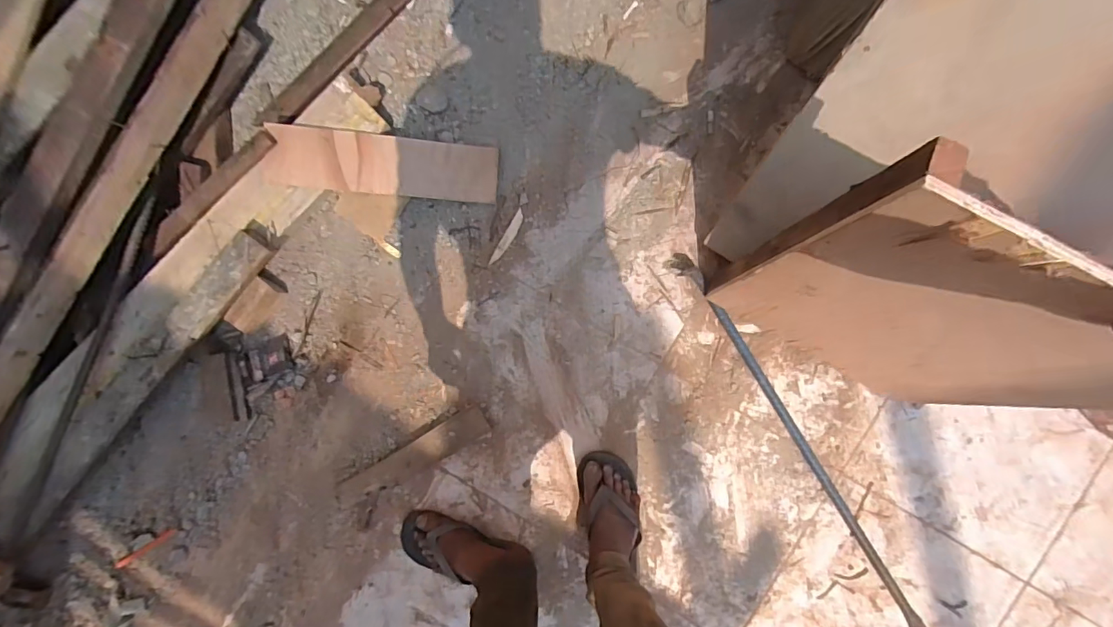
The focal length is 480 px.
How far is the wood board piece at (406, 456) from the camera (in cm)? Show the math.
Edge pixels: (339, 499), (485, 415)
Real size ~ 33.3 cm
Apparent size = sqrt((485 - 339)**2 + (499 - 415)**2) = 168 px
Distance = focal length * real size / apparent size = 480 * 33.3 / 168 = 95.1 cm
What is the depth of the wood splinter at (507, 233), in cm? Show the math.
Edge pixels: (522, 209), (488, 265)
Real size ~ 13.0 cm
Apparent size = sqrt((522 - 488)**2 + (265 - 209)**2) = 66 px
Distance = focal length * real size / apparent size = 480 * 13.0 / 66 = 94.5 cm
